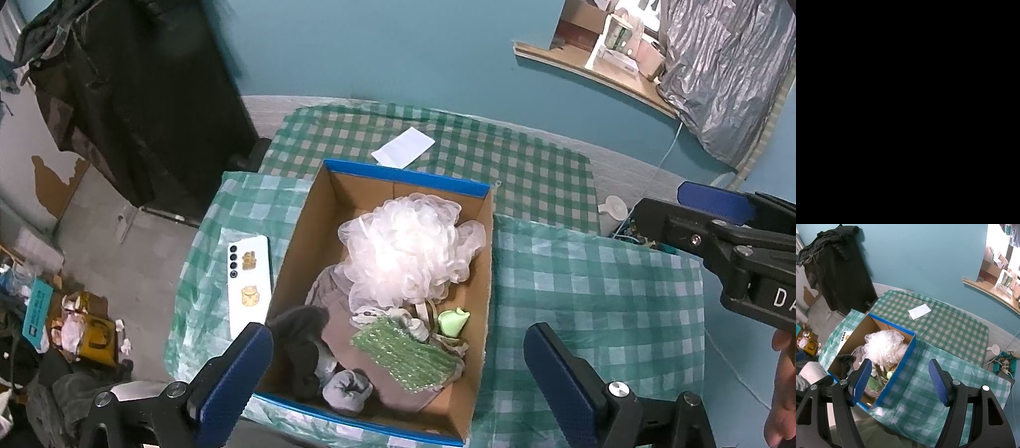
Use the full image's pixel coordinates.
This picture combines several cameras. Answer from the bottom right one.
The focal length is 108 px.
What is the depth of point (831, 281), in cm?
76.3
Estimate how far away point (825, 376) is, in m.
0.12
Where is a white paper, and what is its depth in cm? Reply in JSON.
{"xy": [919, 311], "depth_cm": 97.1}
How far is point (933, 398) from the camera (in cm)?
34.2
